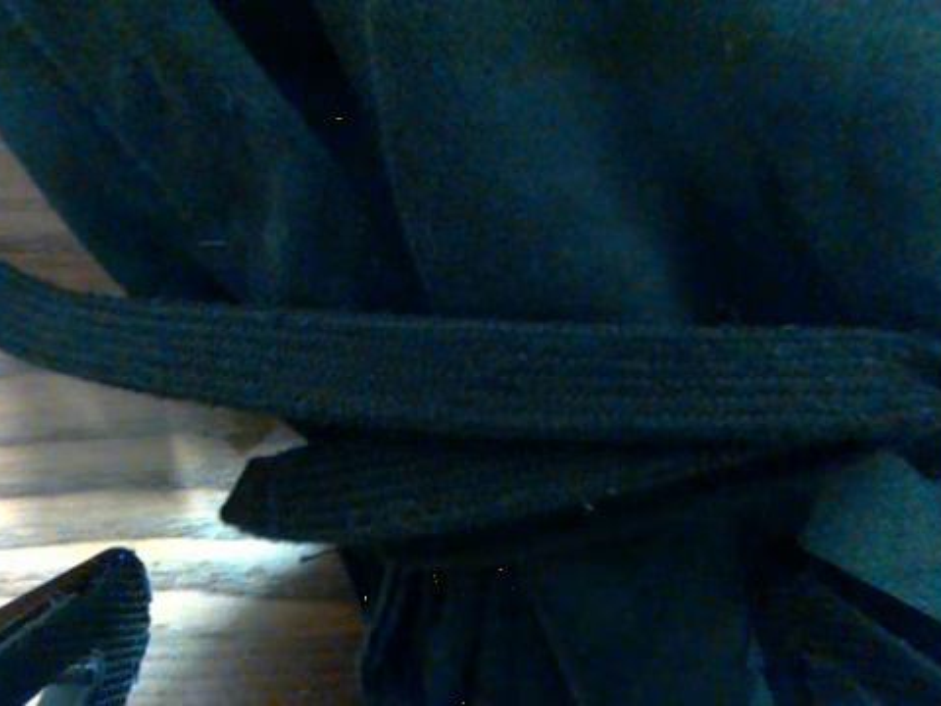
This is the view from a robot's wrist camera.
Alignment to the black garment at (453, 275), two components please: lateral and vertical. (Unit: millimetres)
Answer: Right 3 mm and up 43 mm
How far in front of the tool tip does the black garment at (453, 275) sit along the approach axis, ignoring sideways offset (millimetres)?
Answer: 15 mm
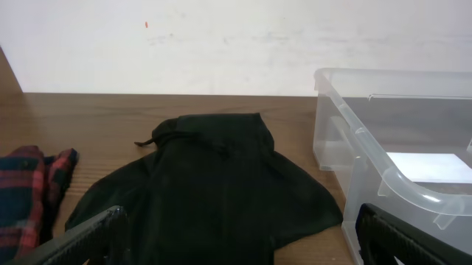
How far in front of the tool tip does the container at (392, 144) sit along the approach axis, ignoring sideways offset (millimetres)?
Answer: 304 mm
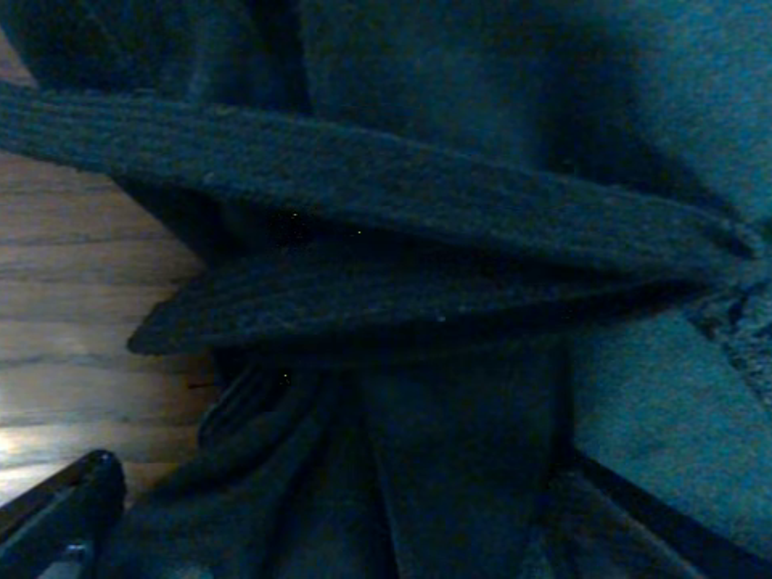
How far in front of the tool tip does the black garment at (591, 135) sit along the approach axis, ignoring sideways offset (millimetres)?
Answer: 40 mm
